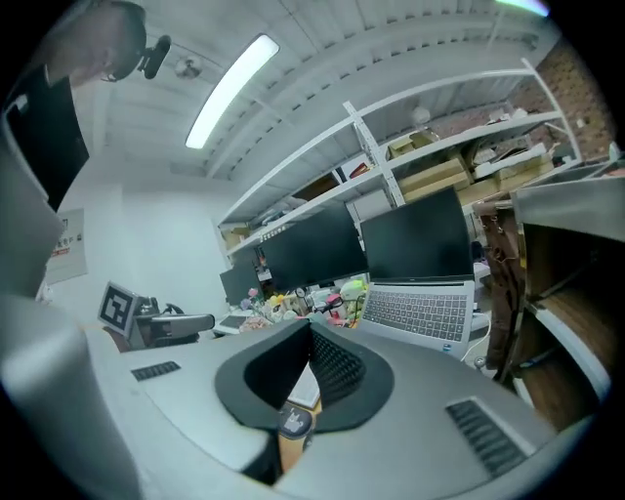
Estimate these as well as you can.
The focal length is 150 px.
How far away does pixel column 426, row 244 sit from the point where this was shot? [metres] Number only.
0.35
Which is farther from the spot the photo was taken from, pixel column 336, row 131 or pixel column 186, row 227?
pixel column 186, row 227
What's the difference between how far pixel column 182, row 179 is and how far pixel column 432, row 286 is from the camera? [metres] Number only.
1.20
